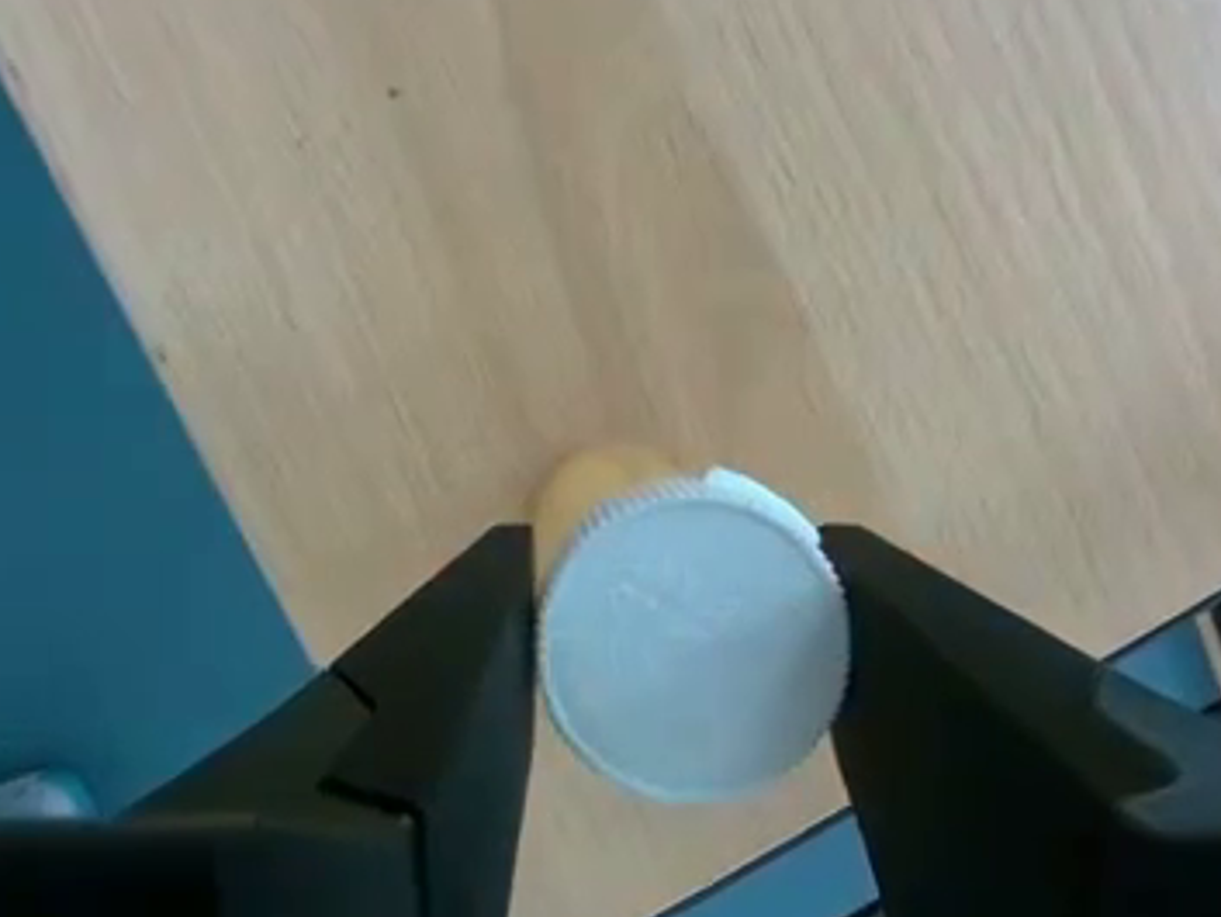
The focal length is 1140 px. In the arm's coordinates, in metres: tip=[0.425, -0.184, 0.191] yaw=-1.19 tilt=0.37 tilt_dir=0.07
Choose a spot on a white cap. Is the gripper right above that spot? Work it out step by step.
White cap: at (690, 607)
Going straight down, the gripper lands at: (703, 586)
Gap right in the picture ≈ -0.005 m
Gap up in the picture ≈ 0.002 m
Picture right, in the arm's axes = (cos(yaw), sin(yaw)) = (cos(-1.19), sin(-1.19)) = (0.372, -0.928)
Picture up, in the arm's axes = (-sin(yaw), cos(yaw)) = (0.928, 0.372)
Move = gap right * picture right + gap up * picture up = -0.005 * (0.372, -0.928) + 0.002 * (0.928, 0.372) = (0.000, 0.005) m
Goal = tip + move = (0.425, -0.184) + (0.000, 0.005) = (0.425, -0.179) m
Distance to move = sqrt(0.000^2 + 0.005^2) = 0.005 m
Lined up (within 0.02 m)? 0.005 < 0.02, so yes
